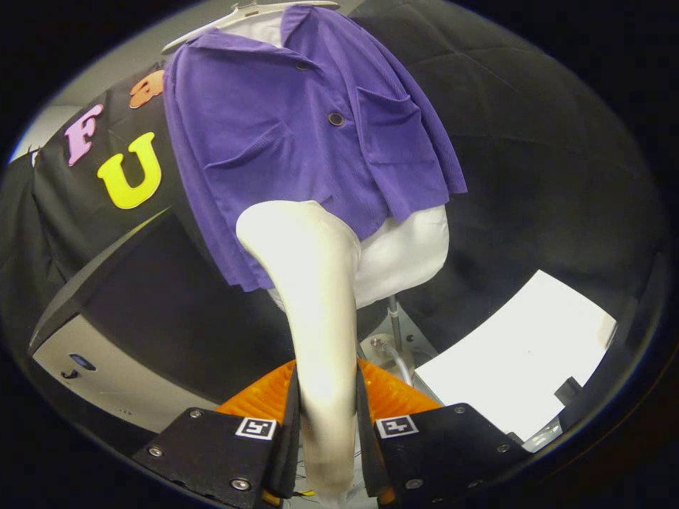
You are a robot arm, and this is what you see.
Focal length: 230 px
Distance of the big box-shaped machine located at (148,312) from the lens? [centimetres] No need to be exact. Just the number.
18
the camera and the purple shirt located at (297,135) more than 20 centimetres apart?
Yep
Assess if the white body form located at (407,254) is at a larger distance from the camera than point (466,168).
Nope
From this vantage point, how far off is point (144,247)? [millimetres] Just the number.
217
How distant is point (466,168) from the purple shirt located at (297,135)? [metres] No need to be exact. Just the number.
0.63
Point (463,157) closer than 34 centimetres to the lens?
Nope
